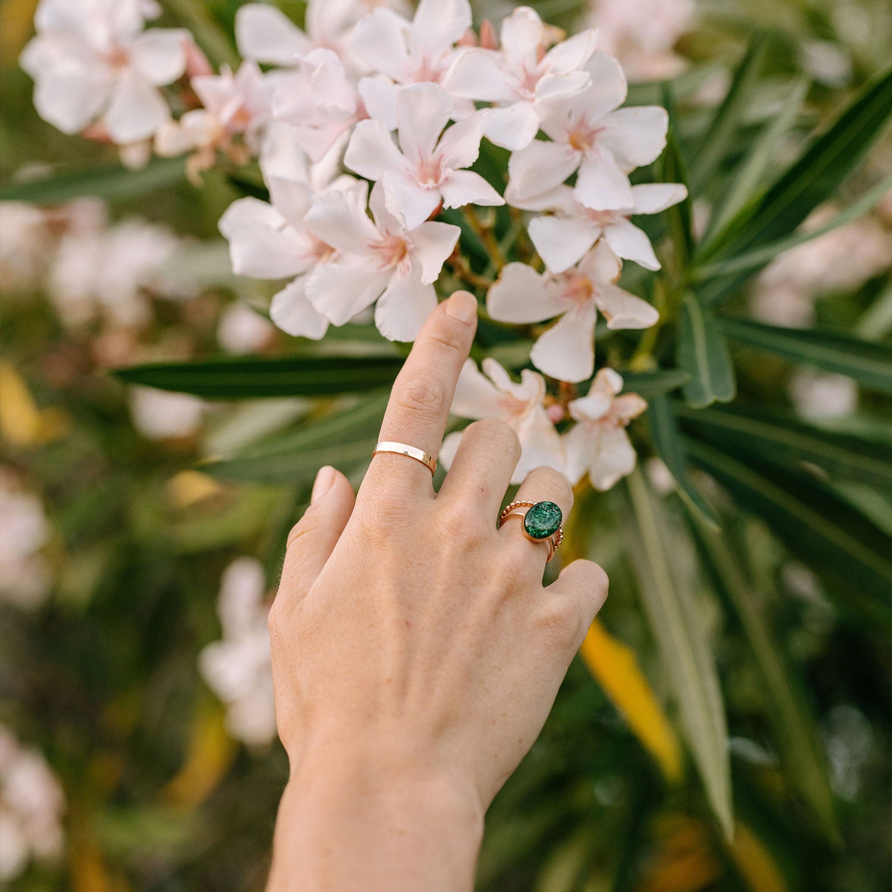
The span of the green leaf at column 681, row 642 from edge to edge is 2.0 cm.
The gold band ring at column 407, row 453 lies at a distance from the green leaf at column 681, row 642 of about 16.6 cm.
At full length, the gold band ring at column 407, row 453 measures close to 1.8 cm.
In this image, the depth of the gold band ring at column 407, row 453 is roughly 27.9 cm.
